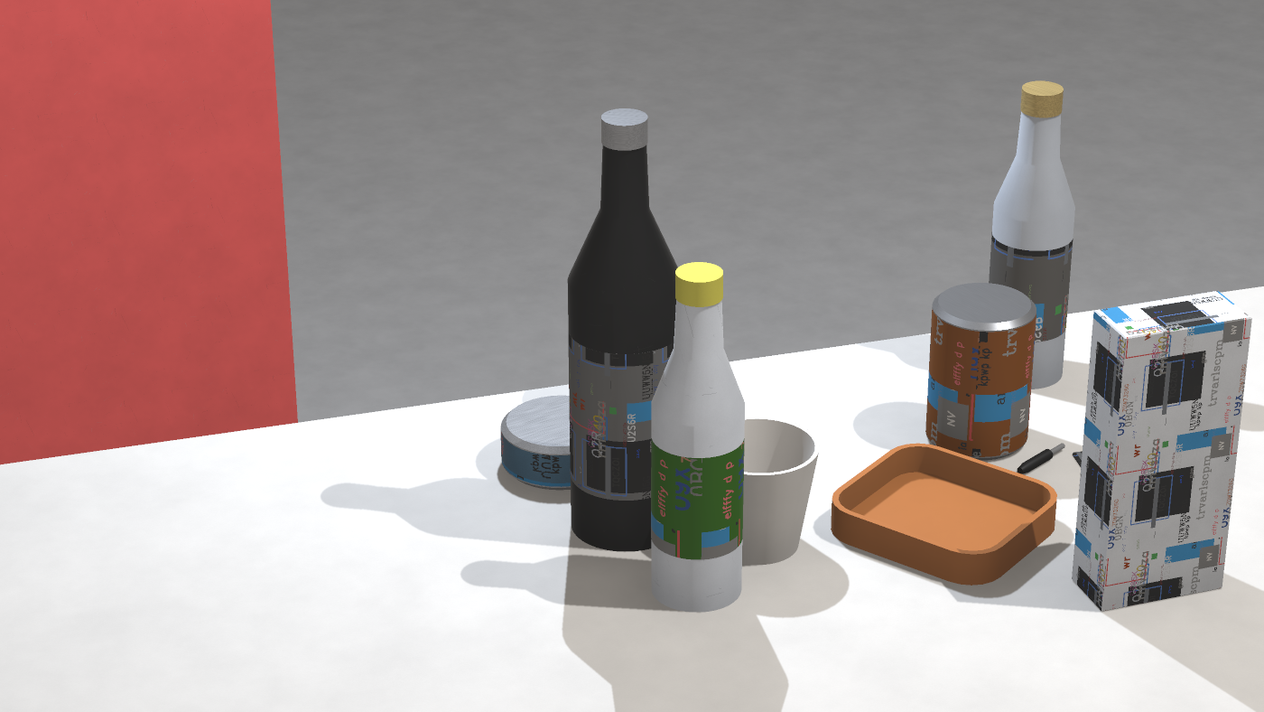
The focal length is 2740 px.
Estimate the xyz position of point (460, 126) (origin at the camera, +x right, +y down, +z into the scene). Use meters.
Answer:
(-0.282, -0.377, 4.511)

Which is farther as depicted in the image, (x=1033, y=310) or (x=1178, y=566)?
(x=1033, y=310)

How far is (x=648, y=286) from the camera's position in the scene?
177.4cm

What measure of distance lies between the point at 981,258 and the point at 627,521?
2.276 m

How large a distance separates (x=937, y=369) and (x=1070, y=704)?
0.337 m

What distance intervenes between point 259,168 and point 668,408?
1.567 meters

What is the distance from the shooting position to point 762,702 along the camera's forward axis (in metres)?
1.694

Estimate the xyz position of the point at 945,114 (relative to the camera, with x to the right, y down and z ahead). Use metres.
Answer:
(0.522, -0.402, 4.556)

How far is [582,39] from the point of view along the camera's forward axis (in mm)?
4879

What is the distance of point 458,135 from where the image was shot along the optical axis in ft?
14.686

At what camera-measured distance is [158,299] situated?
3.241 m

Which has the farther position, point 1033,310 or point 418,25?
point 418,25

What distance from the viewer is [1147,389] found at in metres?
1.718

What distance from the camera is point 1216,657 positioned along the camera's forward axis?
1738mm

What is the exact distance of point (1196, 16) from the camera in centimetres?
497.6

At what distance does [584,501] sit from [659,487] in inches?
4.17
